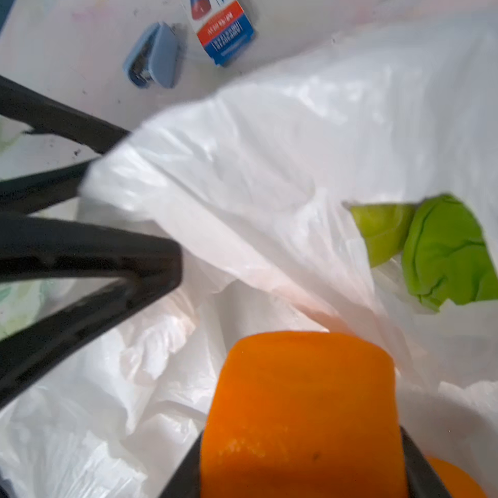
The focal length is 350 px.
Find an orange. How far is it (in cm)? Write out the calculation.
Location: (302, 446)
Opposite edges: (203, 436), (400, 436)
Span in pixels = 400 - 203 = 197 px
Actual span ≈ 4.3 cm
Depth = focal length × actual span / span in pixels = 350 × 4.3 / 197 = 7.6 cm
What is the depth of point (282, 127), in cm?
6.3
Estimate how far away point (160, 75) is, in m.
0.333
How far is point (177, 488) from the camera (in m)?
0.072
